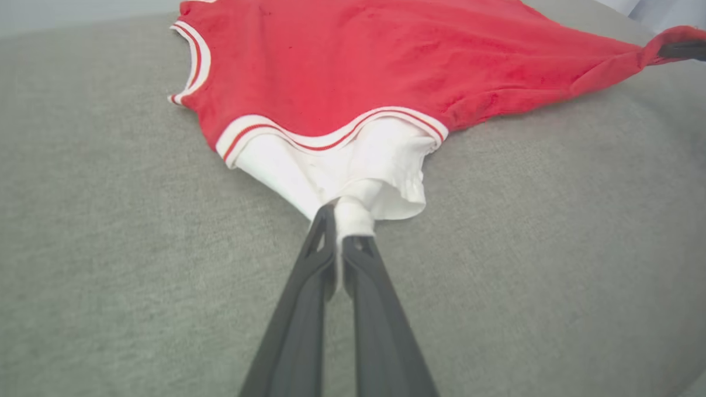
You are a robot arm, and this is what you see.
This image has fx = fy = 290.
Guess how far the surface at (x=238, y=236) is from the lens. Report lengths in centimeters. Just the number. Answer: 16.0
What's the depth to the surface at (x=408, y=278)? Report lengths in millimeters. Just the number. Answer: 161
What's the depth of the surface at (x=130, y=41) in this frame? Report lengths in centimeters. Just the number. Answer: 25.9
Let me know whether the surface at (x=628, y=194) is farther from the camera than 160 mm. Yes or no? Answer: Yes.
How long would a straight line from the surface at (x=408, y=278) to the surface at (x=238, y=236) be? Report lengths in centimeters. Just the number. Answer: 9.9
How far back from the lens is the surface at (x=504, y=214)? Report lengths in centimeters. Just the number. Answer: 18.9
